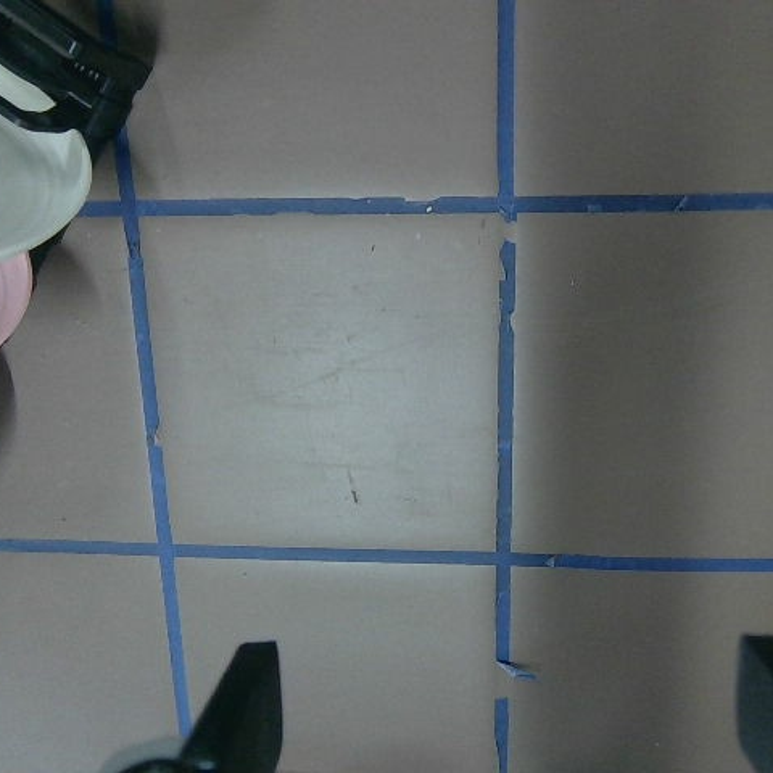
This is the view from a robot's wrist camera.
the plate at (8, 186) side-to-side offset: Left: 26.6 cm.
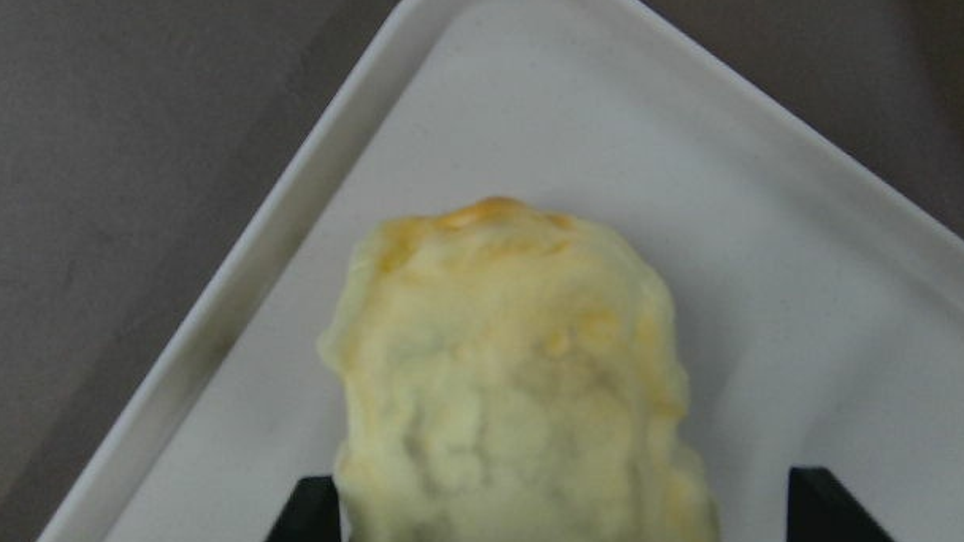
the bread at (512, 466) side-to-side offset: Left: 1.1 cm.
